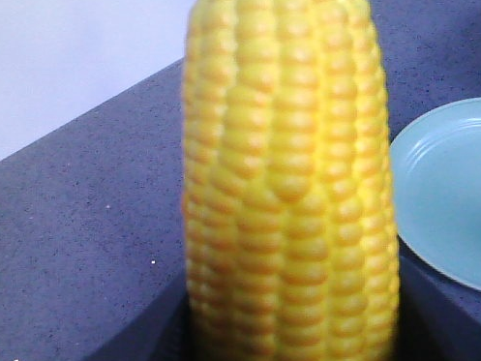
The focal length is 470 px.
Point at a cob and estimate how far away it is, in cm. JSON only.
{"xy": [290, 240], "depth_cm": 8.7}
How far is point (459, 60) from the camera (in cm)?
52.0
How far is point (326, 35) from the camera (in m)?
0.086
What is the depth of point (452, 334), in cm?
8.2
